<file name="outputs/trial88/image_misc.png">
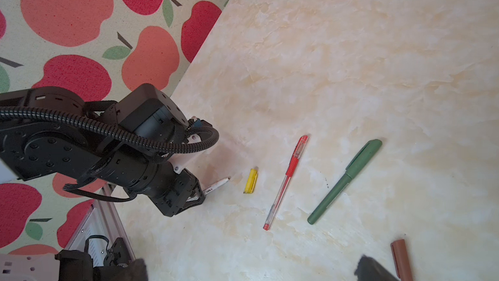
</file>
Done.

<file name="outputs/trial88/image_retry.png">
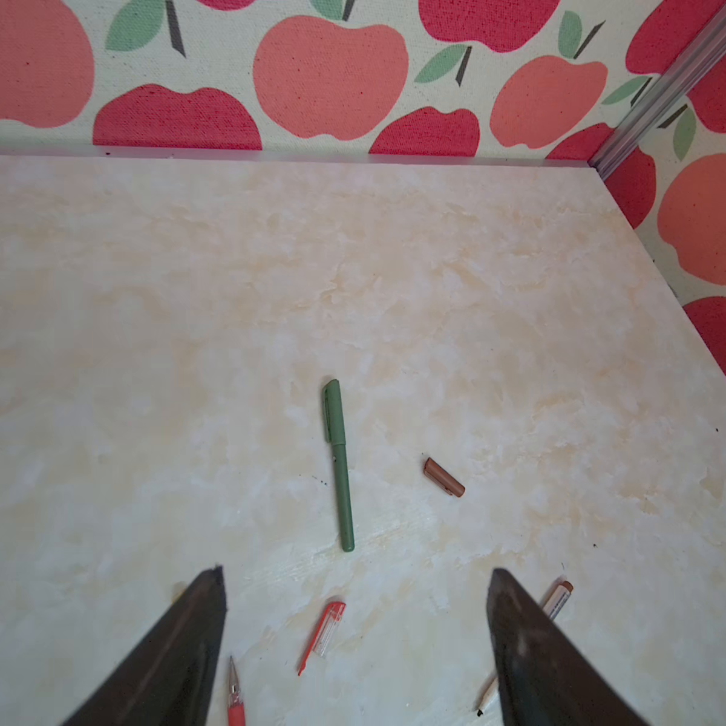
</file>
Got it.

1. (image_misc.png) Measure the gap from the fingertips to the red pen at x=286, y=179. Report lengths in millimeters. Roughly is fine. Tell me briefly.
256 mm in a straight line.
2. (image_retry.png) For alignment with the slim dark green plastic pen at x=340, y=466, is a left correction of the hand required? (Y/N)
Y.
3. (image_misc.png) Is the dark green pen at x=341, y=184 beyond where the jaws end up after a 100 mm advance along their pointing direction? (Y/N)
Y.
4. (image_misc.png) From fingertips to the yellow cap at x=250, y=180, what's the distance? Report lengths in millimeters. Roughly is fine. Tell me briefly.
Estimated at 279 mm.
